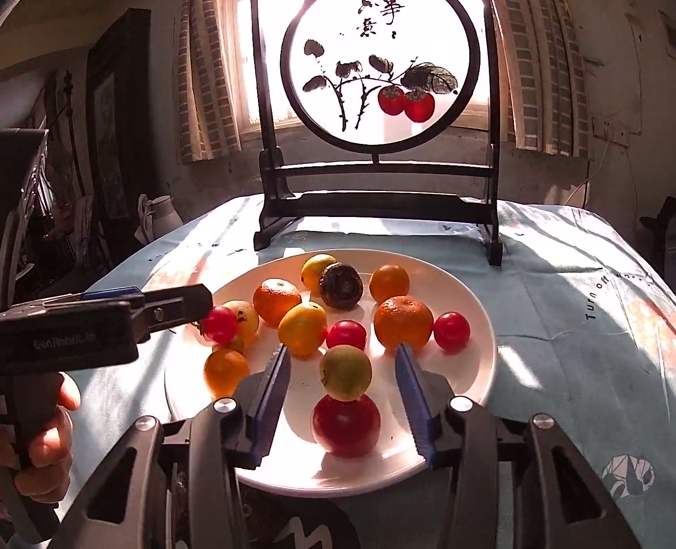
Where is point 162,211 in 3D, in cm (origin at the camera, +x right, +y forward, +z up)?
(-62.9, 87.2, 22.8)

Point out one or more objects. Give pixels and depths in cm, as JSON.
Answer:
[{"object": "yellow-green round fruit", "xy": [345, 373], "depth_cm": 12.7}, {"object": "plate", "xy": [479, 347], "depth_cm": 18.1}, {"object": "oranges", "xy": [403, 322], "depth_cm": 19.7}, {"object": "tomatoes", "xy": [347, 425], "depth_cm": 13.1}]

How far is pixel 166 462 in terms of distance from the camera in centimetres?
5.9

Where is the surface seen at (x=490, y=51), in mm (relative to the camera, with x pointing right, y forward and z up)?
(191, 241, 285)

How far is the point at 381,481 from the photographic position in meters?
0.106

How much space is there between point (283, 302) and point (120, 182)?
1.544 m

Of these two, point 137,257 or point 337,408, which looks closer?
point 337,408

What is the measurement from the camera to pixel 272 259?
36.5 centimetres

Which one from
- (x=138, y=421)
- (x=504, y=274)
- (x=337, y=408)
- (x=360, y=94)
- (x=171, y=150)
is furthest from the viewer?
(x=171, y=150)

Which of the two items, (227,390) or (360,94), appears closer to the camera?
(227,390)

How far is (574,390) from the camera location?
0.477 feet

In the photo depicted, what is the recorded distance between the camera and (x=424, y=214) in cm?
39.7

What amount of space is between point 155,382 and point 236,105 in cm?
113.3

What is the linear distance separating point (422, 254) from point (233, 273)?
0.805ft

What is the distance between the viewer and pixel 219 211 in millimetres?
611

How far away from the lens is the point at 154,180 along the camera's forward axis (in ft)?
4.237

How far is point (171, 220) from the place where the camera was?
2.933ft

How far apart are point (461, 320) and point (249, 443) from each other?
0.173 metres
